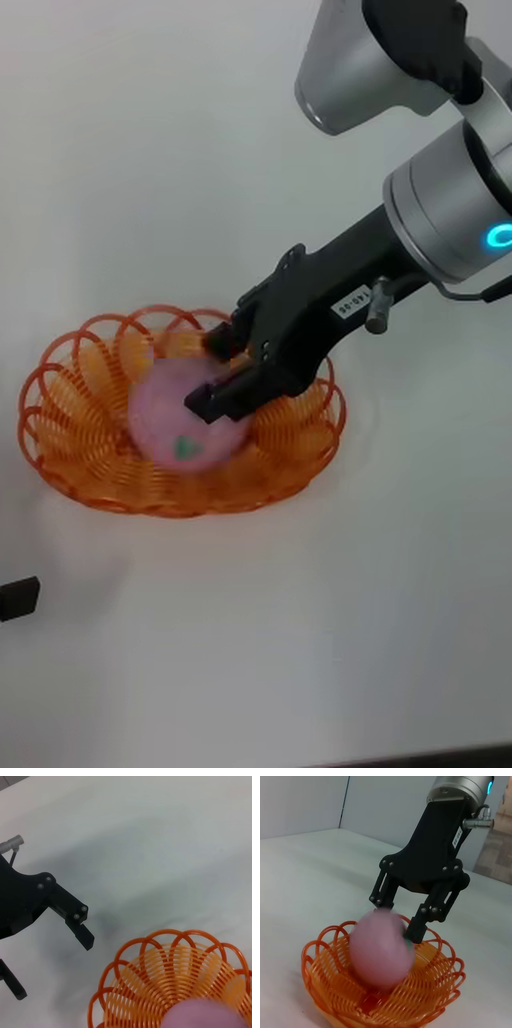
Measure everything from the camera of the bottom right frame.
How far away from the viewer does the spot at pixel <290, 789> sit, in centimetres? 64.3 centimetres from the camera.
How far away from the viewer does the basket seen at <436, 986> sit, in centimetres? 29.8 centimetres from the camera.
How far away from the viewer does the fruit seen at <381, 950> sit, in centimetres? 25.2 centimetres from the camera.
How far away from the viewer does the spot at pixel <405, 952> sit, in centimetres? 26.2 centimetres from the camera.
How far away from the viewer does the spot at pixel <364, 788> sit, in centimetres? 83.8 centimetres from the camera.
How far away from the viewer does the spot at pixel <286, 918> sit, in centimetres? 36.9 centimetres from the camera.
